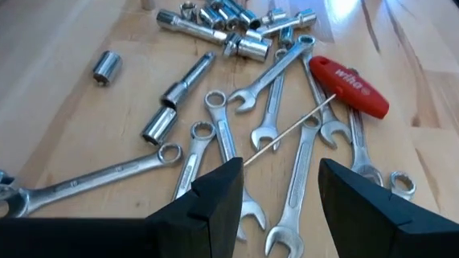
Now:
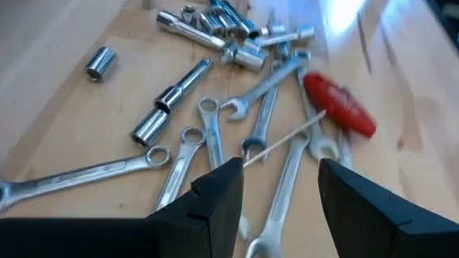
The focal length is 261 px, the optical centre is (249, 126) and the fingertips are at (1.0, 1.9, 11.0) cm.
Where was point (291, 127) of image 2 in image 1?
[301, 114]
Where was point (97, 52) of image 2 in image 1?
[102, 57]
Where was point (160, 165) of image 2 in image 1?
[172, 162]
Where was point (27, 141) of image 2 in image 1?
[42, 149]
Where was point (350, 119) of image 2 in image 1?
[360, 100]
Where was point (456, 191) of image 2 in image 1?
out of view
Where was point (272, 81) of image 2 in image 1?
[277, 69]
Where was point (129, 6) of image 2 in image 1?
[129, 9]
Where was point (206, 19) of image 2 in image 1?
[205, 14]
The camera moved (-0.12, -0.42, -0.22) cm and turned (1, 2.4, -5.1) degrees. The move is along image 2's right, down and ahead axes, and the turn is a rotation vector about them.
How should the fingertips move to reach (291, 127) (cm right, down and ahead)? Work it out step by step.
In image 1: (301, 114)
Lens distortion: small
Corrected for the turn = (301, 114) rotated by (-1, -2.4, 5.1) degrees = (290, 123)
Parallax in y = 123 − 127 = -4 px, too small to triangulate
Depth ≈ 21.8 cm
Right of the camera = (x − centre x) × depth / focal length = (291 − 249) × 21.8 / 261 = 3.5 cm
Down from the camera = (y − centre y) × depth / focal length = (127 − 126) × 21.8 / 261 = 0.1 cm
From the fingertips = (right, down, depth) − fingertips = (3.5, 0.1, 21.8) − (1.0, 1.9, 11.0) = (2.5, -1.8, 10.8) cm
Between the fingers? no
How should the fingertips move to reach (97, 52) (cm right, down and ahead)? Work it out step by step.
In image 1: (102, 57)
Lens distortion: small
Corrected for the turn = (102, 57) rotated by (-1, -2.4, 5.1) degrees = (95, 47)
Parallax in y = 47 − 52 = -5 px, too small to triangulate
Depth ≈ 21.0 cm
Right of the camera ≈ -12.4 cm
Down from the camera ≈ -6.0 cm
From the fingertips = (right, down, depth) − fingertips = (-12.4, -6.0, 21.0) − (1.0, 1.9, 11.0) = (-13.4, -7.9, 10.0) cm
Between the fingers? no
